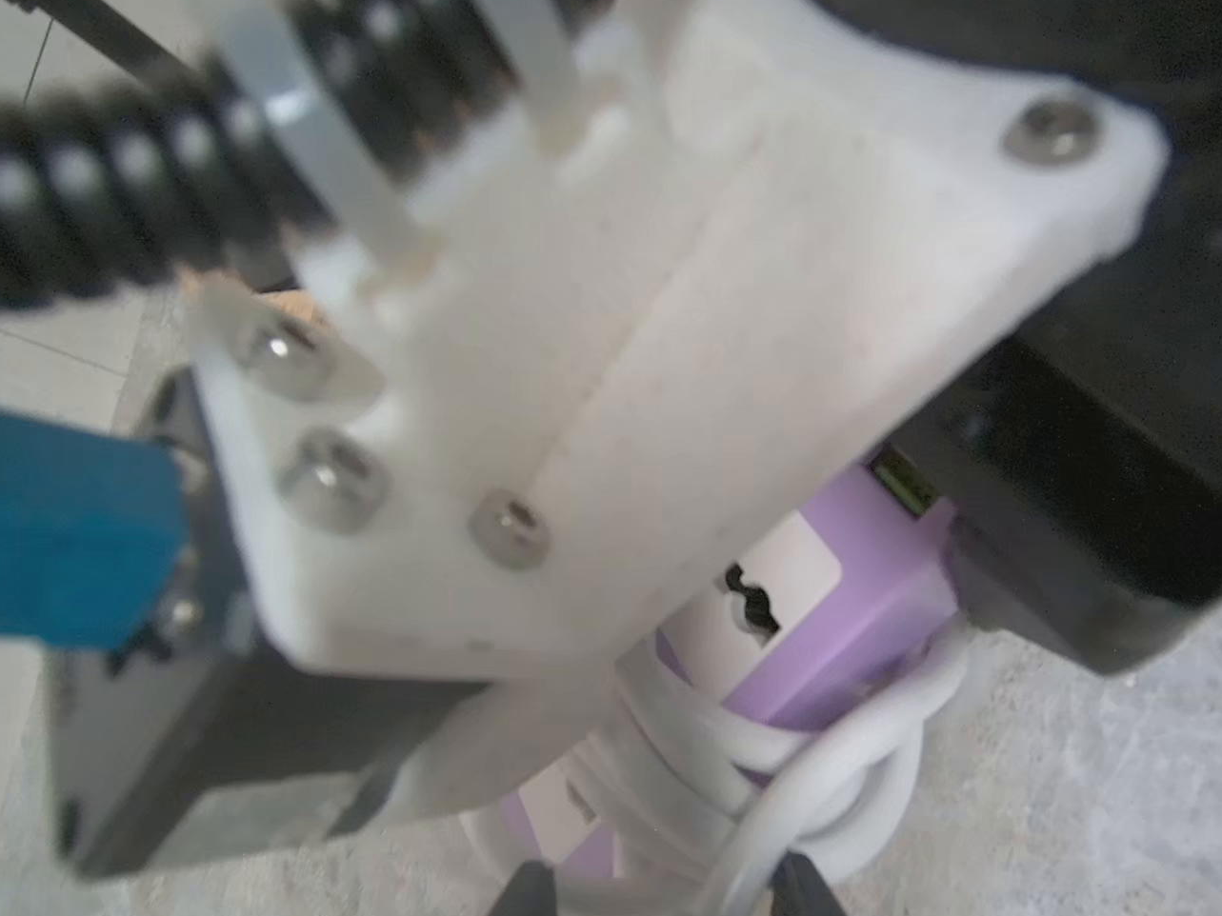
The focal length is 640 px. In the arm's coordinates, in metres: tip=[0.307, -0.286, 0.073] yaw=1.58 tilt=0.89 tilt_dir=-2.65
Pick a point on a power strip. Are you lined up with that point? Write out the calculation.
Power strip: pixel (858, 611)
Where the gripper would land if it went straight down: (694, 866)
Error right in the image ≈ 0.029 m
Error up in the image ≈ 0.036 m
Image right, in the arm's axes = (cos(yaw), sin(yaw)) = (cos(1.58), sin(1.58)) = (-0.009, 1.000)
Image up, in the arm's axes = (-sin(yaw), cos(yaw)) = (-1.000, -0.009)
Move = error right · image right + error up · image up = 0.029 · (-0.009, 1.000) + 0.036 · (-1.000, -0.009) = (-0.036, 0.029) m
Goal = tip + move = (0.307, -0.286) + (-0.036, 0.029) = (0.271, -0.257) m
Distance to move = √((-0.036)² + 0.029²) = 0.046 m
Lined up (within 0.02 m)? 0.046 ≥ 0.02, so no
